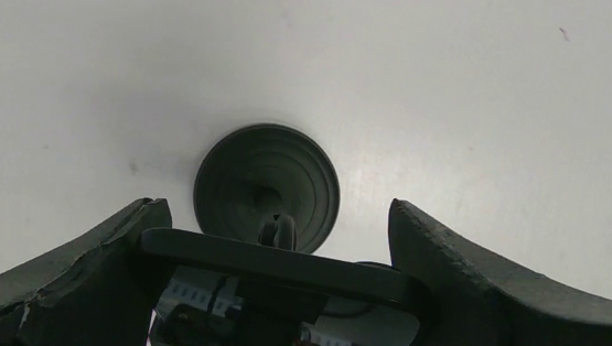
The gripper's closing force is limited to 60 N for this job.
Prompt: Looking at this photo, what's the depth of the spot at pixel (x=341, y=45) (cm)? Just the number.
Response: 38.0

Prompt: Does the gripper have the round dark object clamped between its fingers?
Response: No, the fingers are apart and are not clamped on it.

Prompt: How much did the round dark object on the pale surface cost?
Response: Can't tell from the photo.

Prompt: How far into the scene is the spot seen at (x=250, y=257), counting from the camera (cm)? Just the number.
Response: 10.1

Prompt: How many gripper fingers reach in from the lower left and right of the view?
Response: There are two gripper fingers.

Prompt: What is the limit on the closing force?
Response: 60 N

